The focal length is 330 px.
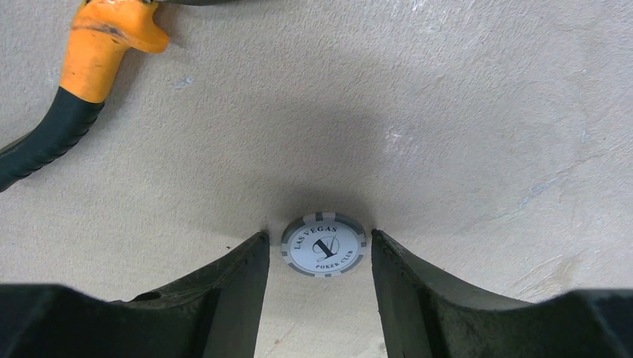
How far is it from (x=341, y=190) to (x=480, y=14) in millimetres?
79

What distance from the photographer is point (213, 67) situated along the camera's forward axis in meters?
0.11

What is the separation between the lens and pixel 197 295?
0.07 m

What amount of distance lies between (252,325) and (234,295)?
1.20 inches

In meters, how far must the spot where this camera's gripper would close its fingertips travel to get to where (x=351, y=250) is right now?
0.02

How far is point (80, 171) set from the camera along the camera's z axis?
12.6 cm

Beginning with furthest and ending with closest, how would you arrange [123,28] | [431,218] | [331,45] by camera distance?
[431,218] > [331,45] > [123,28]

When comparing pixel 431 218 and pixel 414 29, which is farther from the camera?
pixel 431 218

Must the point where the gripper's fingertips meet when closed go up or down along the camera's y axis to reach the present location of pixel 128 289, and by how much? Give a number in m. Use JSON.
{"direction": "down", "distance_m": 0.029}

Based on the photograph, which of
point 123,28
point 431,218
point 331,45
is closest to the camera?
point 123,28

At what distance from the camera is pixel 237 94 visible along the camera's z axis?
11.3 cm

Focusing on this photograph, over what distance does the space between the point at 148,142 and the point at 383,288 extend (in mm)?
101

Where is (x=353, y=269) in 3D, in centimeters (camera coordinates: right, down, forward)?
(1.6, 4.4, 16.6)

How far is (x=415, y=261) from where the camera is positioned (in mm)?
102

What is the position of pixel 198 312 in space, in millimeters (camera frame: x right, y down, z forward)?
(-24, 25, 63)

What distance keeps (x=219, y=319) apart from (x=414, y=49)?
9.9 cm

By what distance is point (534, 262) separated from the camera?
170 millimetres

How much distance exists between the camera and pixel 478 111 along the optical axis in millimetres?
121

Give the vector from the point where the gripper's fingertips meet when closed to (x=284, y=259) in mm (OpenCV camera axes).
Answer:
(-17, 11, 11)

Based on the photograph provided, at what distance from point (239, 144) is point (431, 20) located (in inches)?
3.10

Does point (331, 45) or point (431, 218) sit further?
point (431, 218)

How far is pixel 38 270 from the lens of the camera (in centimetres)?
15.6

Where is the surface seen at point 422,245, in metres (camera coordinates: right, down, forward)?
(0.049, 0.031, 0.159)

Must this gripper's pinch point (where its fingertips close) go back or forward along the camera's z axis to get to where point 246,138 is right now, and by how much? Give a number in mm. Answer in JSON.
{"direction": "back", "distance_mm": 26}

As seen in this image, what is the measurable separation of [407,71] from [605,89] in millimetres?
76

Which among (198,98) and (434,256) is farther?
(434,256)

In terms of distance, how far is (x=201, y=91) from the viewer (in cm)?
11.1
